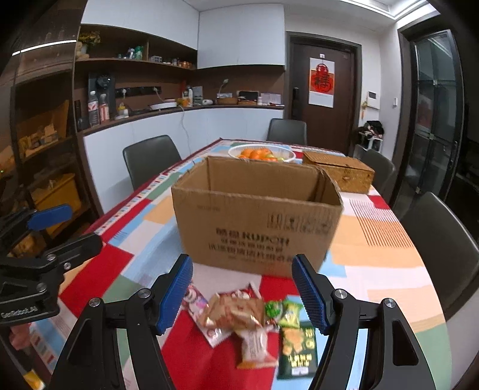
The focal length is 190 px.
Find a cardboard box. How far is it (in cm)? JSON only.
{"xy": [247, 215], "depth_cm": 23.3}
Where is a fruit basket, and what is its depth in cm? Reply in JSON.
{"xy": [280, 153], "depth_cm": 75.5}
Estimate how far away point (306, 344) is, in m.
0.178
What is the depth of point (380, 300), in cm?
22.3
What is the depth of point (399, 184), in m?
1.394
